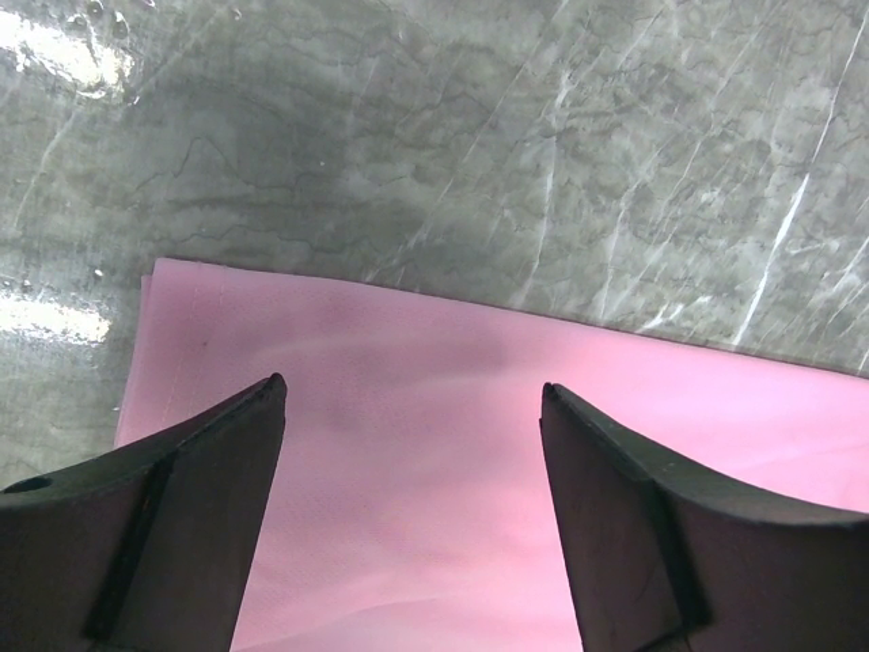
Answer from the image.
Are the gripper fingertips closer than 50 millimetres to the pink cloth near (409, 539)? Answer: No
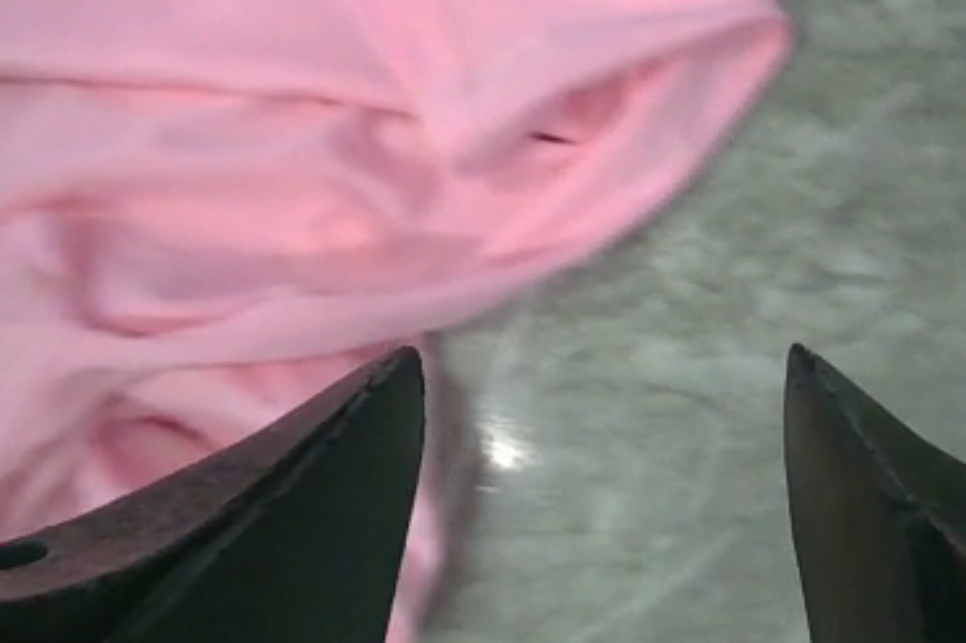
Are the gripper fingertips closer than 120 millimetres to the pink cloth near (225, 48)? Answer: No
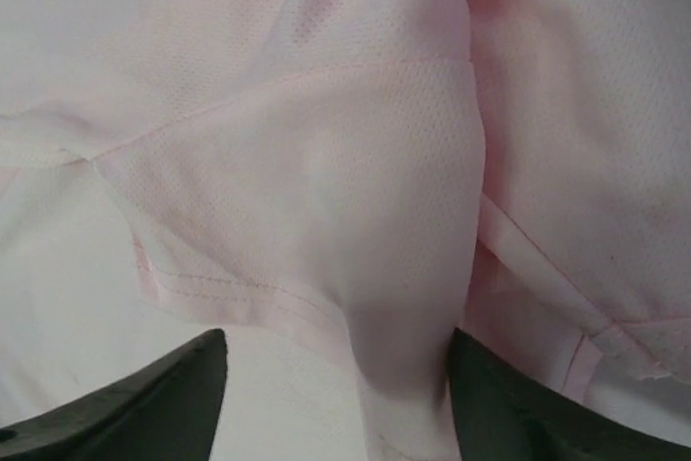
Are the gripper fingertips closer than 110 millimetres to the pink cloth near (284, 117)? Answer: Yes
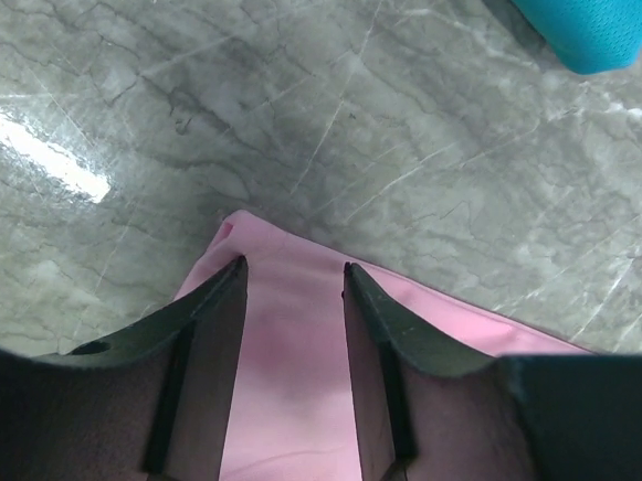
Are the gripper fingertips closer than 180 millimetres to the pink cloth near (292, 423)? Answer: Yes
